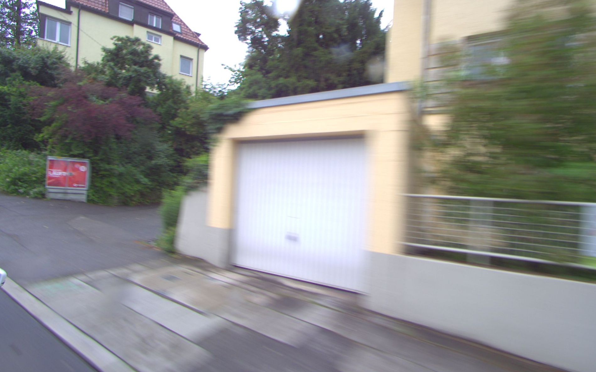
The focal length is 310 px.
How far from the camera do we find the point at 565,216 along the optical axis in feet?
11.9

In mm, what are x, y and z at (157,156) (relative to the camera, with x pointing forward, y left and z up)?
(12998, 5876, 1188)

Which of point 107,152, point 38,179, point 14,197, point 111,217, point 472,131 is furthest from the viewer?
point 107,152

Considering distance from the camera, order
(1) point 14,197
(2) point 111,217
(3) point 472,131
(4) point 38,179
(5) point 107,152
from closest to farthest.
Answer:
(3) point 472,131, (2) point 111,217, (1) point 14,197, (4) point 38,179, (5) point 107,152

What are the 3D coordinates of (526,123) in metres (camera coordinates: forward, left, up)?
(3.37, -2.47, 0.64)

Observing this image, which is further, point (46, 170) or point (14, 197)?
point (46, 170)

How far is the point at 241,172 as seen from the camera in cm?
523

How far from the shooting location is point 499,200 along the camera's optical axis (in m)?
3.31

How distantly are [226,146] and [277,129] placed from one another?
1025 mm

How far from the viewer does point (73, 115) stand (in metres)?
9.23

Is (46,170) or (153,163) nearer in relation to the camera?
(46,170)

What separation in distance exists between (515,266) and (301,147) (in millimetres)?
3072

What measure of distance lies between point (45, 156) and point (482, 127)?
13.5 metres

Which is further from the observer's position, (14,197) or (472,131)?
(14,197)

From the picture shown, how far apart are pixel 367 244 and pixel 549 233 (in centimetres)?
192

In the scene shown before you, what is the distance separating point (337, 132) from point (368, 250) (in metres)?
1.54

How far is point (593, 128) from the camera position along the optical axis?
315 cm

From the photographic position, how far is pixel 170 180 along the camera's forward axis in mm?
14504

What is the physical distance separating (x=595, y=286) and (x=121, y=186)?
480 inches

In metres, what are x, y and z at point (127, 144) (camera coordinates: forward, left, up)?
(12.97, 7.11, 1.64)

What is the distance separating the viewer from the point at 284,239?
4.72 meters

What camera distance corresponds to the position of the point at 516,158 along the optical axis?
342 centimetres

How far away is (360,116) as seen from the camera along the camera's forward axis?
3.94m
